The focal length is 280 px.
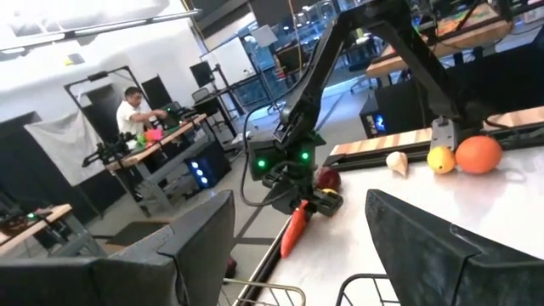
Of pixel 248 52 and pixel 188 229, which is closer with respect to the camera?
pixel 188 229

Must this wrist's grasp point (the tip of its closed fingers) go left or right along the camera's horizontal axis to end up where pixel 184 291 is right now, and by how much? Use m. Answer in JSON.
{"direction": "left", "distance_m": 0.030}

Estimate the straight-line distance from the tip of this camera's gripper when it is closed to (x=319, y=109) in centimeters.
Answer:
42.1

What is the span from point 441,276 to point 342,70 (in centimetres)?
469.2

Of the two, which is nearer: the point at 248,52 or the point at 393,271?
the point at 393,271

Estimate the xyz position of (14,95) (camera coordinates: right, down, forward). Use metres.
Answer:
(-3.481, -0.802, 3.637)

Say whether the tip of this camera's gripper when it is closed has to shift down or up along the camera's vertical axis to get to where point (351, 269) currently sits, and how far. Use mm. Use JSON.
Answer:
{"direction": "down", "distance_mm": 180}

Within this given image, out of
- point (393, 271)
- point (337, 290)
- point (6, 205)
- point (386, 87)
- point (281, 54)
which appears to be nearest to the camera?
point (393, 271)

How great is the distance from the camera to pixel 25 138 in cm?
361.1

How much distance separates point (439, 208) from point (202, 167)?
3119mm

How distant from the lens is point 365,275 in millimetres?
306

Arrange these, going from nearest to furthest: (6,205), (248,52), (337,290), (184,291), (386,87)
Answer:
(184,291) < (337,290) < (386,87) < (6,205) < (248,52)

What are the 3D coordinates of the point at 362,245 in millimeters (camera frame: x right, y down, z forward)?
(164, 168, 514)

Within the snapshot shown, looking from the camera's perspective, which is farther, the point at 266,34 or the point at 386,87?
the point at 266,34

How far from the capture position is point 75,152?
378.4cm

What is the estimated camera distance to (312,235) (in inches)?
23.84

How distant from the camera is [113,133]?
11.686 feet

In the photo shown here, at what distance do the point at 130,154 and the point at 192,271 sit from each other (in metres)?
3.467

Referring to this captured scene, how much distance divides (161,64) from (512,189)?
515.4 cm

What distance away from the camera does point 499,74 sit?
55.84 inches

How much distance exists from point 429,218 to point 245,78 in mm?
5065

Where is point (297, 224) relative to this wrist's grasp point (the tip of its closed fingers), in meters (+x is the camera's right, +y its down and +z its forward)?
(0.041, 0.135, 0.504)

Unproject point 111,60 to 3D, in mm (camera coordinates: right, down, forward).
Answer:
(-2568, -1495, 4295)

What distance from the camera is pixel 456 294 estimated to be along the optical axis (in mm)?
60

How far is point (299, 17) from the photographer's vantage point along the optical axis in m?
4.203

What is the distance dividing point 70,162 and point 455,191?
4512 millimetres

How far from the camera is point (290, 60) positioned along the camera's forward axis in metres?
3.923
